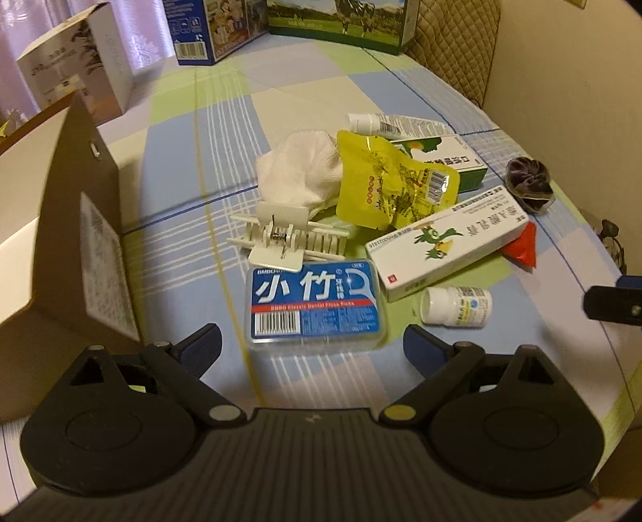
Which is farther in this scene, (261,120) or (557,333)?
(261,120)

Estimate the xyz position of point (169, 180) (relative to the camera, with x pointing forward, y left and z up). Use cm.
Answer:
(26.4, 14.2, 7.2)

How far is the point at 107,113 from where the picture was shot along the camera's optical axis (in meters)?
0.325

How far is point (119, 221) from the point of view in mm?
231

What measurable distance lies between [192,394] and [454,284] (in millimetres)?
193

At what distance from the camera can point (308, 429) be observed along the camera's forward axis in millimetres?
55

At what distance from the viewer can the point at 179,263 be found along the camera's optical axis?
217 millimetres

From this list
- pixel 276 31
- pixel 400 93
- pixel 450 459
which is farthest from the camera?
pixel 276 31

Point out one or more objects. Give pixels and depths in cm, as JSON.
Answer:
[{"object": "small white bottle", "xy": [457, 307], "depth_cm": 16.8}, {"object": "open brown cardboard box", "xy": [60, 225], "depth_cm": 11.8}, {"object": "yellow pouch", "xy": [396, 186], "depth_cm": 20.2}, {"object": "white cloth", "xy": [301, 177], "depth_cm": 22.2}, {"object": "long white medicine box", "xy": [445, 245], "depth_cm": 18.2}, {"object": "blue dental floss box", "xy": [314, 307], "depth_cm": 16.6}]

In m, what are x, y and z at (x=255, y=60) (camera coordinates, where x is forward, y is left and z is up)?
(0.405, 0.095, 0.313)

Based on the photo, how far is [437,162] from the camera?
9.21 inches

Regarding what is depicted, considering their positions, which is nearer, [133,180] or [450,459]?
[450,459]

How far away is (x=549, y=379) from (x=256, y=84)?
1.400ft

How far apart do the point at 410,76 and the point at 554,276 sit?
0.339m

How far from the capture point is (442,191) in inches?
8.71

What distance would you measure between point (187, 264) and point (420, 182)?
0.192 metres

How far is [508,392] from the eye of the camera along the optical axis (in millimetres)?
58

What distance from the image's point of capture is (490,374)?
81 mm
